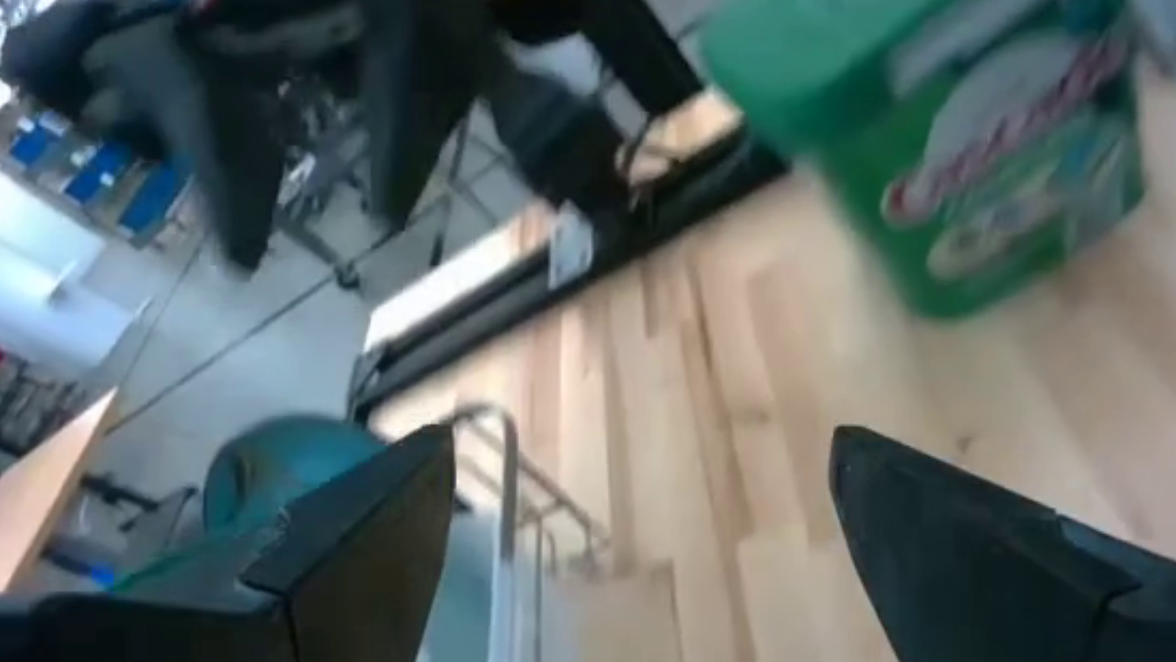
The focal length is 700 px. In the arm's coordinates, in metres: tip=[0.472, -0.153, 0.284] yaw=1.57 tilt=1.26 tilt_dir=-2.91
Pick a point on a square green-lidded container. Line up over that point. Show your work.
Square green-lidded container: pixel (962, 114)
Spot straight below the gripper: below the picture
Gap right in the picture ≈ 0.102 m
Gap up in the picture ≈ 0.217 m
Picture right, in the arm's axes = (cos(yaw), sin(yaw)) = (cos(1.57), sin(1.57)) = (0.001, 1.000)
Picture up, in the arm's axes = (-sin(yaw), cos(yaw)) = (-1.000, 0.001)
Move = gap right × picture right + gap up × picture up = 0.102 × (0.001, 1.000) + 0.217 × (-1.000, 0.001) = (-0.217, 0.102) m
New position = tip + move = (0.472, -0.153) + (-0.217, 0.102) = (0.255, -0.051) m
Length of the move = √((-0.217)² + 0.102²) = 0.240 m
Lined up before moving (within 0.02 m)? 0.240 ≥ 0.02, so no
